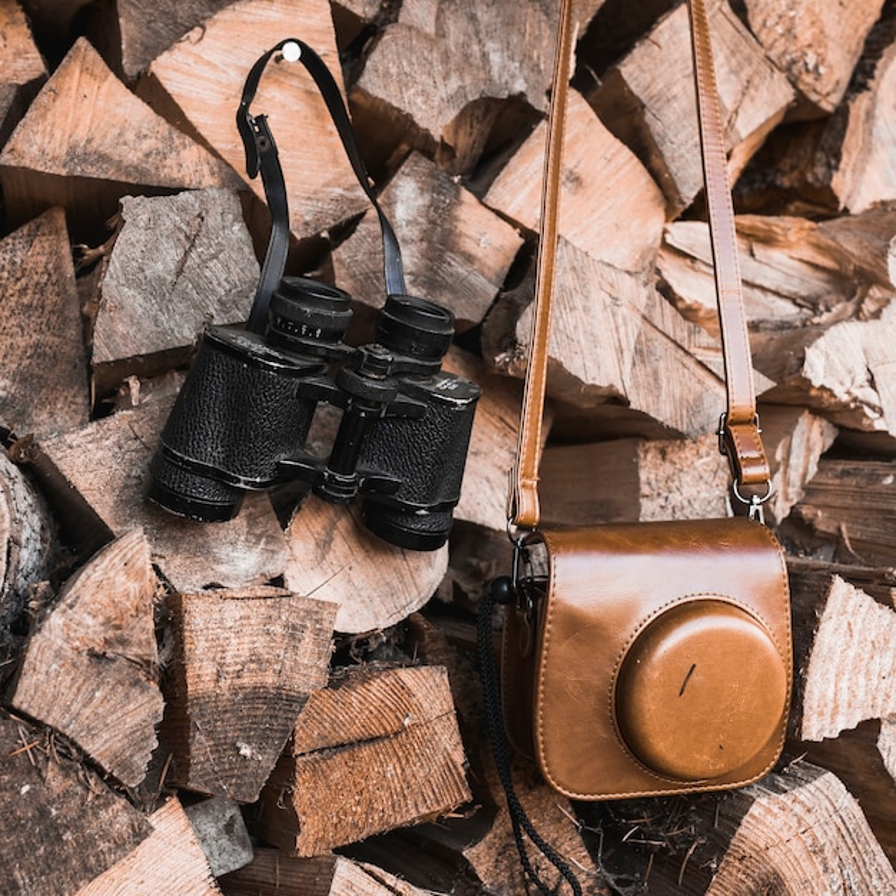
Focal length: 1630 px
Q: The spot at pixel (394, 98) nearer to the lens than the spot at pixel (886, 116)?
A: Yep
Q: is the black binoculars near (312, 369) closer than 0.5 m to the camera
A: Nope
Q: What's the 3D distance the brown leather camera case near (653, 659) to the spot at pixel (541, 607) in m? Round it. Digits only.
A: 0.06
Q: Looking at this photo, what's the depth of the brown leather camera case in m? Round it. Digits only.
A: 0.80
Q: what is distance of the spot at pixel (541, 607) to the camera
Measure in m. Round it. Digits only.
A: 0.80
